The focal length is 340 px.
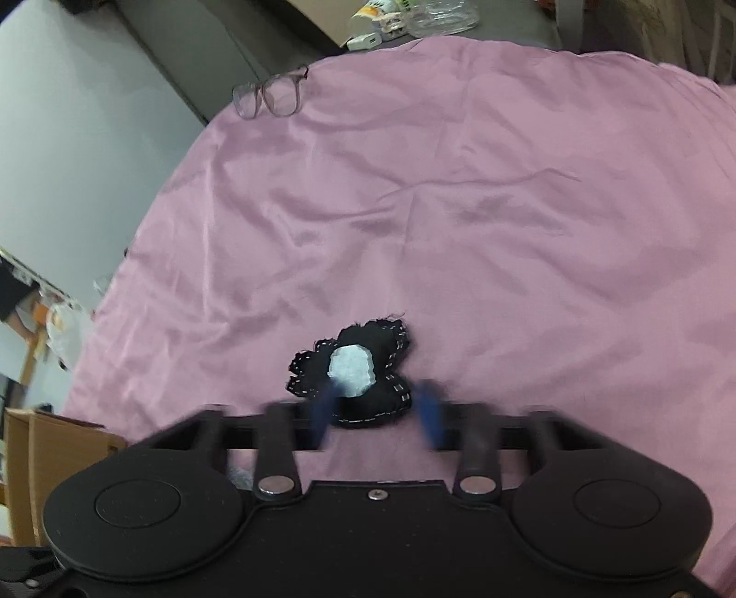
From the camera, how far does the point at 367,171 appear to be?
23.3 centimetres

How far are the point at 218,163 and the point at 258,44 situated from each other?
0.956ft

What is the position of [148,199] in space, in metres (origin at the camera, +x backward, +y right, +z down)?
(-1.114, -0.925, -0.415)

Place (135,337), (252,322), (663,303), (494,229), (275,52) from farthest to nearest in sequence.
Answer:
(275,52)
(135,337)
(252,322)
(494,229)
(663,303)

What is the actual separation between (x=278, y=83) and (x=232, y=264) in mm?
243

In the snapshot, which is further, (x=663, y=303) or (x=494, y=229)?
(x=494, y=229)

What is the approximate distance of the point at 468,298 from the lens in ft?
0.546

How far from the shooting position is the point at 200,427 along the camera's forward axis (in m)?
0.078

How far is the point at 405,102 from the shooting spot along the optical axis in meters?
0.258

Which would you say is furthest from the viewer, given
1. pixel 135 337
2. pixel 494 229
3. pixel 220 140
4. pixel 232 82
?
pixel 232 82

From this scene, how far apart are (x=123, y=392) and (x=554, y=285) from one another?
1.122 feet

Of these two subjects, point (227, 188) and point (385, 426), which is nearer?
point (385, 426)

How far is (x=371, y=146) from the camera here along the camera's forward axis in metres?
0.243

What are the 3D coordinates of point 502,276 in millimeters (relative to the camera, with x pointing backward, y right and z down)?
(-165, 62, -13)

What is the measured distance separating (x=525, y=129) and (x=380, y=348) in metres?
0.177

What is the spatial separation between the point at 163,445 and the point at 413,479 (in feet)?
0.343

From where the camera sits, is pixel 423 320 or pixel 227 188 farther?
pixel 227 188

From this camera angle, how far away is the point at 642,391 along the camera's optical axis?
112mm

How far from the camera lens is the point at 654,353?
11.6cm

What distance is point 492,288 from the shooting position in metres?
0.164

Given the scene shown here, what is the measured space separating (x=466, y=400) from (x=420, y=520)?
10.0 centimetres

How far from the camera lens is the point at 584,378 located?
126 millimetres

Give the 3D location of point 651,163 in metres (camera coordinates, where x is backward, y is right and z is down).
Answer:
(-0.151, 0.172, -0.088)
